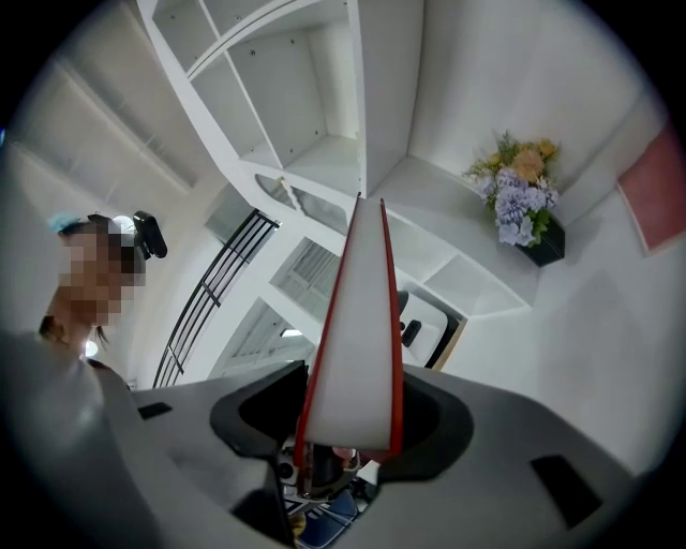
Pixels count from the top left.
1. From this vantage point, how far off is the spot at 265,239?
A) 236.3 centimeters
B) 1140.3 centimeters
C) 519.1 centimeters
A) 236.3 centimeters
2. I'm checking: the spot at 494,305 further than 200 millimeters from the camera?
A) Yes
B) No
A) Yes
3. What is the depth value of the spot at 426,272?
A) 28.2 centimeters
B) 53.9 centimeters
B) 53.9 centimeters
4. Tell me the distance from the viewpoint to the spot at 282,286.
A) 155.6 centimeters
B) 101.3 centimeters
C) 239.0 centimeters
C) 239.0 centimeters
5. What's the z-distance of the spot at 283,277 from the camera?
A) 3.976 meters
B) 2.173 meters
B) 2.173 meters
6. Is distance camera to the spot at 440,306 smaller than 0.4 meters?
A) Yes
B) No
B) No
